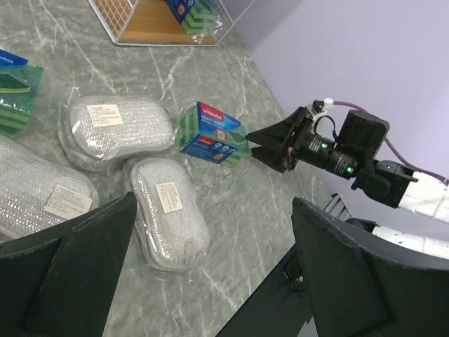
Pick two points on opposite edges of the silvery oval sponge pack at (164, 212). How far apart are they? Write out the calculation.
Real span ≈ 15.8 cm
Edges: (146, 159), (185, 270)
Apparent span = √((185 − 146)² + (270 − 159)²) = 118 px
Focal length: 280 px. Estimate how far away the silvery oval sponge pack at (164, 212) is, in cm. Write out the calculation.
Distance = focal length × real span / apparent span = 280 × 15.8 / 118 = 37.5 cm
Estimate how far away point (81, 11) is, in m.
0.475
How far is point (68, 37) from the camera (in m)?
0.437
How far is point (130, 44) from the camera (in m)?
0.515
